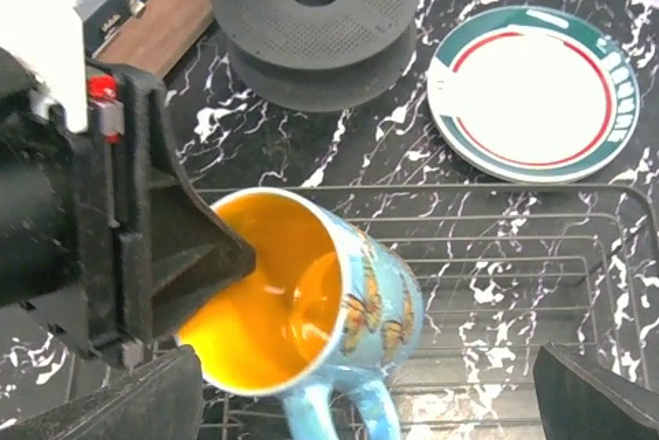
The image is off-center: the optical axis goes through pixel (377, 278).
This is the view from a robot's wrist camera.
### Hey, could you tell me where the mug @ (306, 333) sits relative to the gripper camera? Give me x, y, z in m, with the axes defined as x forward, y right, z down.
(0.299, -0.036, 0.028)

